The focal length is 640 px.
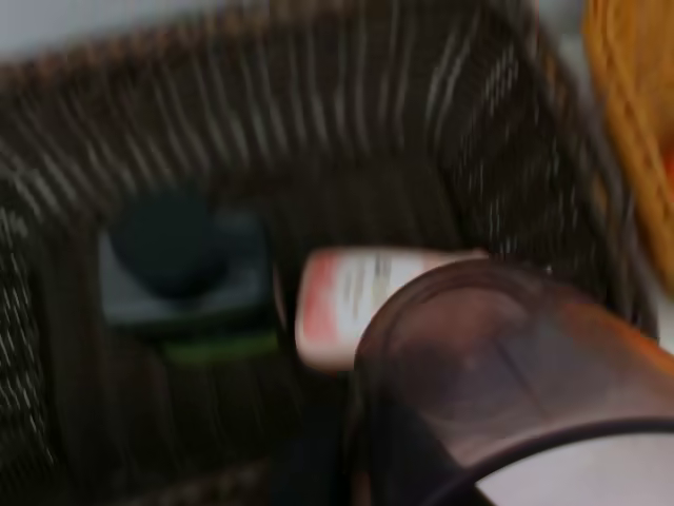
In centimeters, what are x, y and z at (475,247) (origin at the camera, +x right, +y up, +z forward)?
(7.1, 0.4, 34.1)

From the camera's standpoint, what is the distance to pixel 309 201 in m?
0.35

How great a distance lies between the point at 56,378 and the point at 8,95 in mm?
137

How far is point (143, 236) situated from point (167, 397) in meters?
0.13

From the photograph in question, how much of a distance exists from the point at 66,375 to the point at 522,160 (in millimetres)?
247

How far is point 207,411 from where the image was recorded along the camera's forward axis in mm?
311

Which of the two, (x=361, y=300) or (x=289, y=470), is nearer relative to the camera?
(x=289, y=470)

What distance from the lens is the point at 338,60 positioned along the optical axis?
1.090ft

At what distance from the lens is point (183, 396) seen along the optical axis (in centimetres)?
31.3

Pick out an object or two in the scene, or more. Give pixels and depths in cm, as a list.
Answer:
- dark green pump bottle (180, 265): 21.2 cm
- slim pink bottle (363, 296): 28.4 cm

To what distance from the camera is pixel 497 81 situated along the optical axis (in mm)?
323

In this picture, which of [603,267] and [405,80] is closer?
[603,267]

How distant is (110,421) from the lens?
30.9cm

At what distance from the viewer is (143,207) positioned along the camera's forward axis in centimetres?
21.8

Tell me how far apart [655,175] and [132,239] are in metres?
0.22

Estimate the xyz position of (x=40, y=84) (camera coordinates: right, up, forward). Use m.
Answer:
(-0.142, 0.080, 0.304)

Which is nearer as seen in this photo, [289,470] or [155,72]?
[289,470]

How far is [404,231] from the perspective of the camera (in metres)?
0.34
